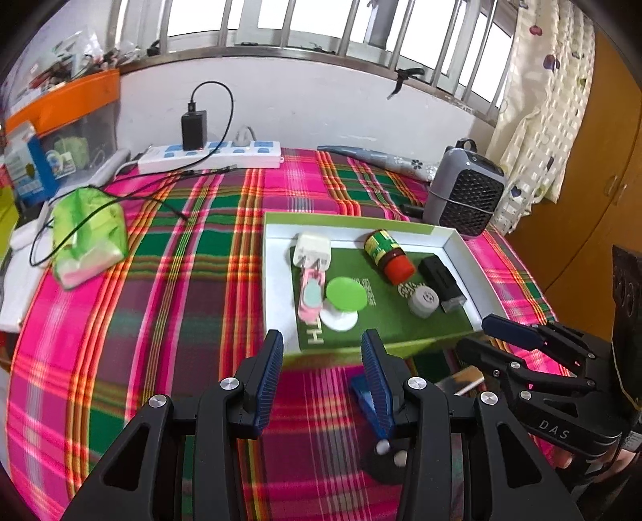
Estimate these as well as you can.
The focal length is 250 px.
Which is further off, the green disc at pixel (344, 291) or the power strip? The power strip
Is the green disc at pixel (344, 291) small enough across to fit a 20 mm opening? Return a boolean. False
